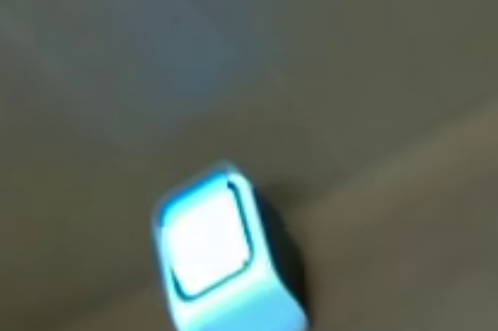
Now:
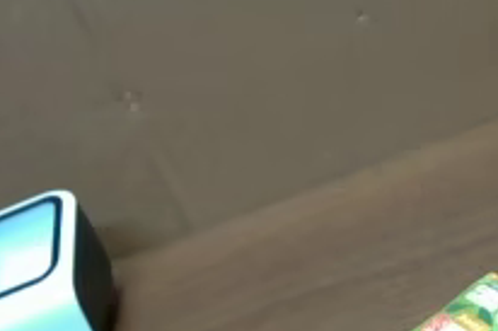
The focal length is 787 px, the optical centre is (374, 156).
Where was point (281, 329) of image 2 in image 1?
[471, 287]
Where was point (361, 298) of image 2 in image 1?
out of view
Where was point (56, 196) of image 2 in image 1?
[231, 182]
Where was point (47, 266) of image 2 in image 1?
[246, 256]
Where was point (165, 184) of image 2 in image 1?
[315, 139]
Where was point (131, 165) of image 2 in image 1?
[282, 128]
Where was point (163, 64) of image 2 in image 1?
[296, 34]
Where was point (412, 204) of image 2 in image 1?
out of view
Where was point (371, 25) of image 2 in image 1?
out of view
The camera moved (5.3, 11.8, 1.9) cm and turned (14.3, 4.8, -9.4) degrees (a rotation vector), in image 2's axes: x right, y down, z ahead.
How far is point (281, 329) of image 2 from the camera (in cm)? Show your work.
Same point in image 1: (471, 287)
Lens distortion: small
Corrected for the turn = (471, 287) rotated by (-14.3, -4.8, 9.4) degrees = (368, 510)
Parallax in y = 510 - 329 = 181 px
Pixels from centre = 510 - 156 = 354 px
Depth = (focal length × move down - pixels from centre × move ahead) / parallax = (787 × 11.8 - 354 × 1.9) / 181 = (9286.6 - 672.6) / 181 = 8614 / 181 = 47.6 cm
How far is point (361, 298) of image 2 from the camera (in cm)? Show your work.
Same point in image 1: out of view, so can't triangulate
Estimated depth ≈ 47.7 cm
